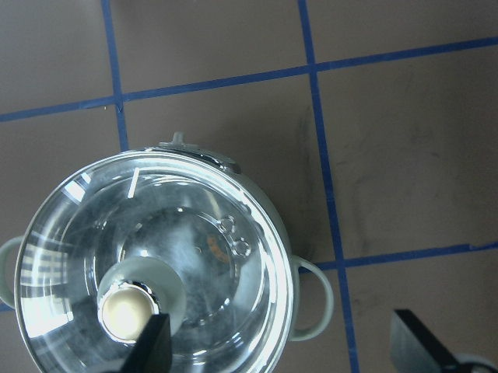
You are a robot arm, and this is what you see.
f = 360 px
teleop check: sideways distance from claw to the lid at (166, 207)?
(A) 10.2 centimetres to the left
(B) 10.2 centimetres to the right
(A) 10.2 centimetres to the left
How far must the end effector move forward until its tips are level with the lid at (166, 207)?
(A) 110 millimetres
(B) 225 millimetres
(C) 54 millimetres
(B) 225 millimetres
